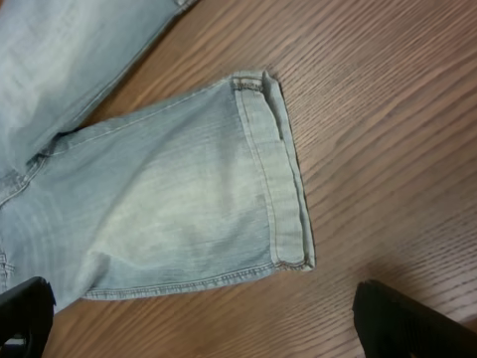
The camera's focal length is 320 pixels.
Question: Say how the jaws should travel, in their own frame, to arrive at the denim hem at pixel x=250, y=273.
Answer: 0.048 meters right, 0.155 meters down and 0.187 meters forward

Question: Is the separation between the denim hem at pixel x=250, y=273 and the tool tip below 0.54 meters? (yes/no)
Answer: Yes

